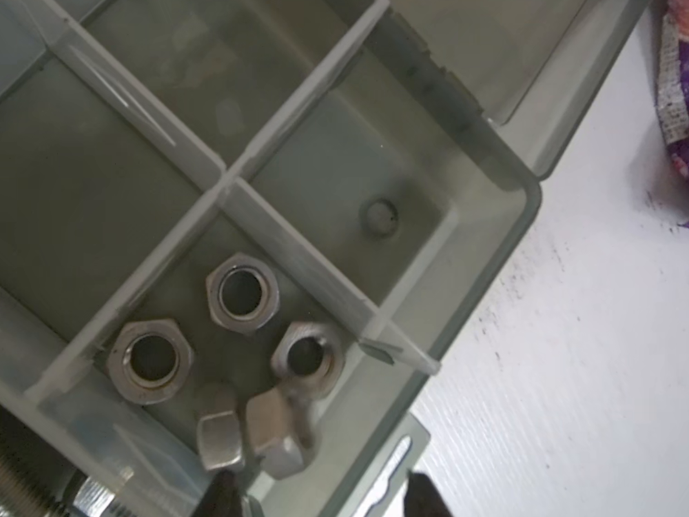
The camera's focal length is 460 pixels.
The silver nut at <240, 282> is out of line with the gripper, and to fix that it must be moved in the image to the right.
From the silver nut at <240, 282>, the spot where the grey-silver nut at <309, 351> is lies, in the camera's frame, 24 mm to the right, 24 mm down and 5 mm forward.
